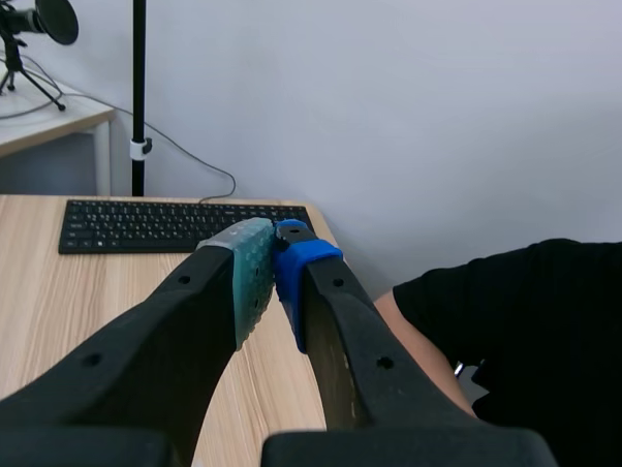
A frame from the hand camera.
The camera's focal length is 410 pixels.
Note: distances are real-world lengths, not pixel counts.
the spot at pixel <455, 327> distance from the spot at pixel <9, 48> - 37 inches
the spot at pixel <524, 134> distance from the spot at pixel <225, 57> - 22 inches
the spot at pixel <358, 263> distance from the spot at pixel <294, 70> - 16 inches
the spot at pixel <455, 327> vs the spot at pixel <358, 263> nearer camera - The spot at pixel <455, 327>
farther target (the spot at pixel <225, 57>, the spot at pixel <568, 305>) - The spot at pixel <225, 57>
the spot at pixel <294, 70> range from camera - 29 inches
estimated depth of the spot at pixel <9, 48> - 30 inches
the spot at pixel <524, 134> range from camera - 25 inches
